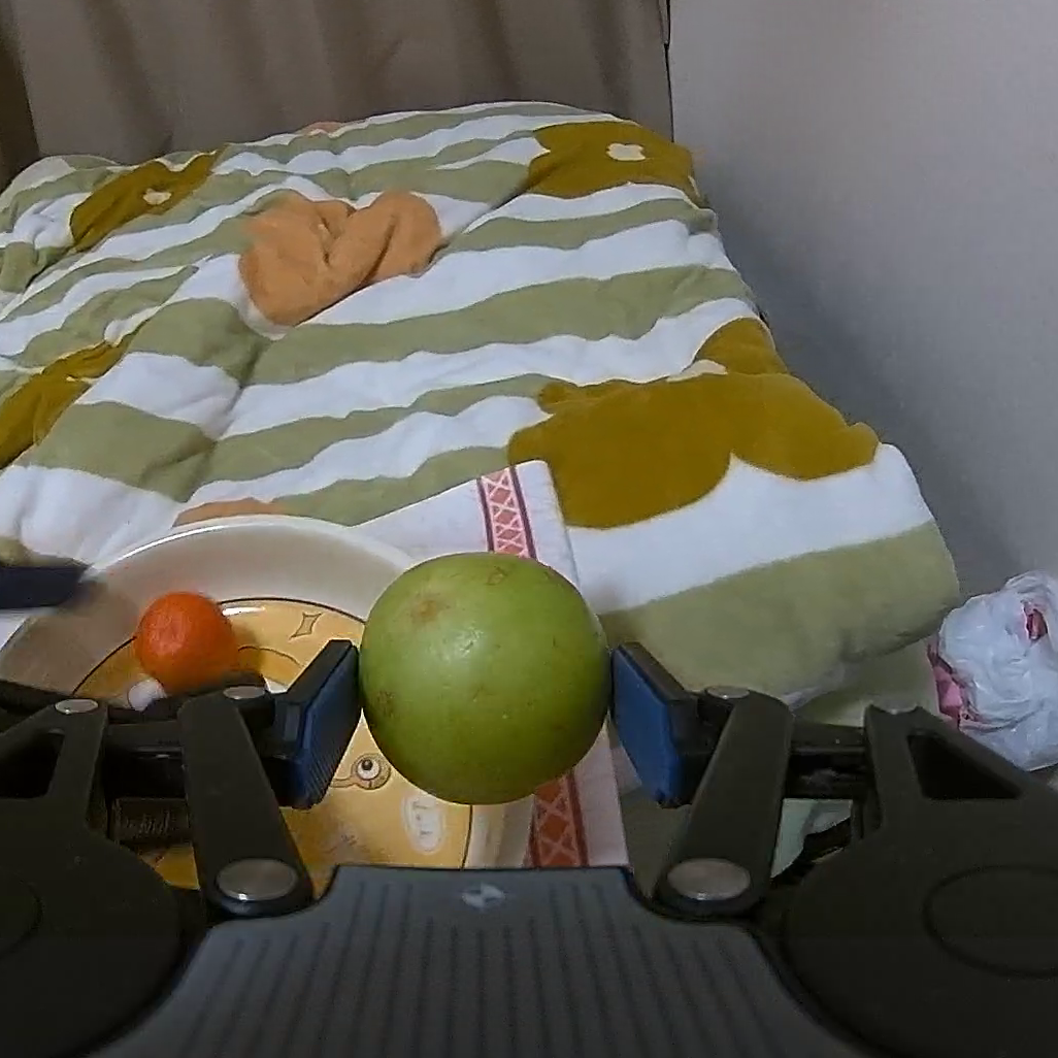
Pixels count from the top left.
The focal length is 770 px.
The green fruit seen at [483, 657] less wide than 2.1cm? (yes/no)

no

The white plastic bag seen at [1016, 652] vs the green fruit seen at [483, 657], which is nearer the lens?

Going with the green fruit.

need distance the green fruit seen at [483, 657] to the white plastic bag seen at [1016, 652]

Estimated: 57cm.

